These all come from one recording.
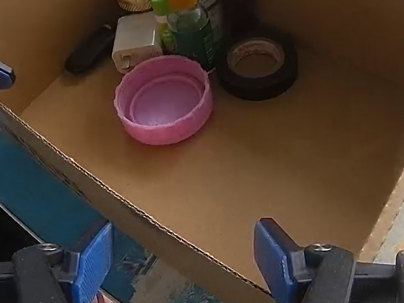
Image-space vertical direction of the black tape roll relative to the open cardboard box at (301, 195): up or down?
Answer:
up
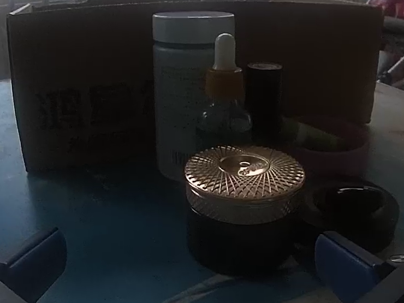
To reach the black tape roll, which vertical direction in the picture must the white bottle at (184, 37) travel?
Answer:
down
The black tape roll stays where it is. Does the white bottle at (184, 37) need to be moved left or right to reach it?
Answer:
right
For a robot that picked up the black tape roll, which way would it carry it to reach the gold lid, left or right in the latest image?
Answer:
left
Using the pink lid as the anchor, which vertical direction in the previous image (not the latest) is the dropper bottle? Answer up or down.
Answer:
up
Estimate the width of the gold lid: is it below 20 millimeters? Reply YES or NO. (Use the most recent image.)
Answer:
NO
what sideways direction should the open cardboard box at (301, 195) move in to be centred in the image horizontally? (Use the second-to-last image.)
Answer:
left
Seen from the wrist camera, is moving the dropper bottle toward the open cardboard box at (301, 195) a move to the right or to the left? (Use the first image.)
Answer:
right
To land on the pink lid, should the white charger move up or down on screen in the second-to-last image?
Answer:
down
